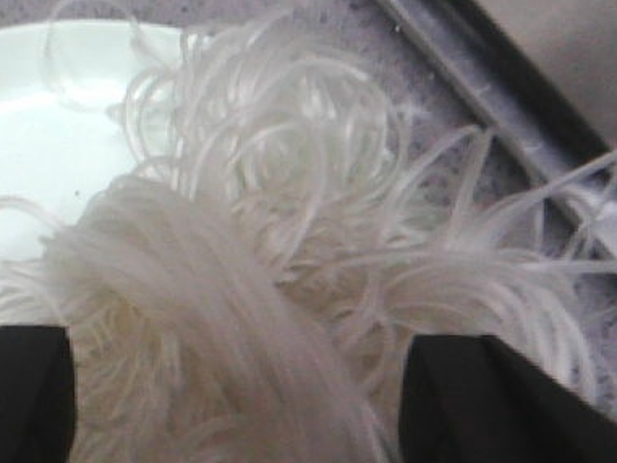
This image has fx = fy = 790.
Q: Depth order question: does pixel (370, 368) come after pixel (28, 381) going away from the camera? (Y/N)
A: Y
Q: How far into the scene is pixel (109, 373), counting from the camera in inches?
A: 5.8 in
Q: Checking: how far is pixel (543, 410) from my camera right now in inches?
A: 3.6 in
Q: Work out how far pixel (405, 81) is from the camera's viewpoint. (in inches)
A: 8.7 in
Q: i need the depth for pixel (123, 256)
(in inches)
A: 5.9 in
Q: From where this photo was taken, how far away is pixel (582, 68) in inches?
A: 7.3 in
